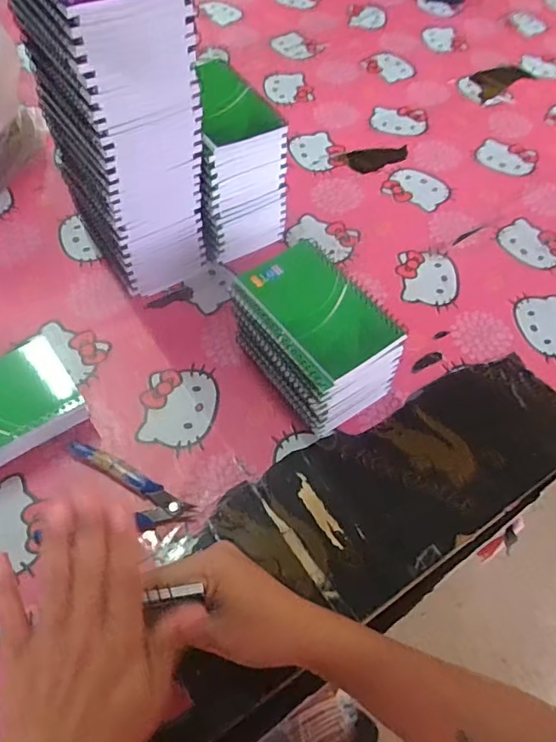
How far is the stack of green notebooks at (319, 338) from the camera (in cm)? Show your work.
Endpoints: (257, 266), (373, 404)
Actual size: about 16.2 cm
Apparent size = sqrt((373 - 257)^2 + (404 - 266)^2) = 180 px
Focal length: about 540 px
Depth = focal length * actual size / apparent size = 540 * 16.2 / 180 = 48.6 cm
